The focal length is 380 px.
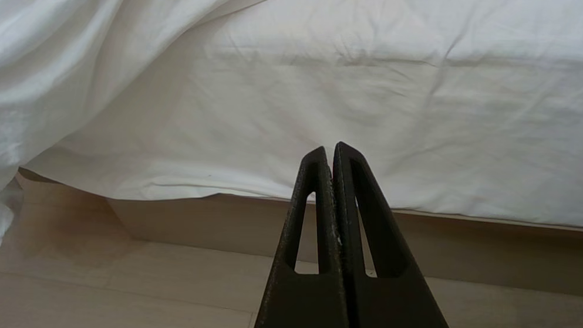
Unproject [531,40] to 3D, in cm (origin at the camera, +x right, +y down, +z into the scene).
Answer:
(24.7, -12.7, 39.2)

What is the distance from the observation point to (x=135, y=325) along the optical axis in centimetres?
80.7

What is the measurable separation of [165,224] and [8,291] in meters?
0.41

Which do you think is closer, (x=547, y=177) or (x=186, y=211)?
(x=547, y=177)

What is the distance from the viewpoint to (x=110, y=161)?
2.059ft

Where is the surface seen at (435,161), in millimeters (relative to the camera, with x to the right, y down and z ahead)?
(185, -3, 487)

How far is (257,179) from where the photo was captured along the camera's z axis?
57.9 cm

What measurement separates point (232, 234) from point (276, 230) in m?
0.12

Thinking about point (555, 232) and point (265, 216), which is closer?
point (555, 232)

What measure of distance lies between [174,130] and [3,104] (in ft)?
0.73

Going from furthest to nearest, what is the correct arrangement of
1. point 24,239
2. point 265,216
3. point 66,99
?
point 24,239 > point 265,216 > point 66,99

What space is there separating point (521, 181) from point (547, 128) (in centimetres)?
7.6

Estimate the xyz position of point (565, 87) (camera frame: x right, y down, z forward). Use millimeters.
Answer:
(288, -80, 397)

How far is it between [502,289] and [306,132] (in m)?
0.57

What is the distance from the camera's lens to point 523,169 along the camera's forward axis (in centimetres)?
46.1

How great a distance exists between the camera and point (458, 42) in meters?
0.41

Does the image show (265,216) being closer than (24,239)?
Yes

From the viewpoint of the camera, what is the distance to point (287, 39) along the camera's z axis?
44.2 cm

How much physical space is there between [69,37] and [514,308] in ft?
2.79

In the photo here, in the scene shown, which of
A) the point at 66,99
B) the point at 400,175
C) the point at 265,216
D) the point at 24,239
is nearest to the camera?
the point at 66,99

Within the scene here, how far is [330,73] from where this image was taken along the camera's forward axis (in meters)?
0.45

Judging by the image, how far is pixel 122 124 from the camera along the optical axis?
1.907ft

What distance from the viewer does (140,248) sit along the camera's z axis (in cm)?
92.1
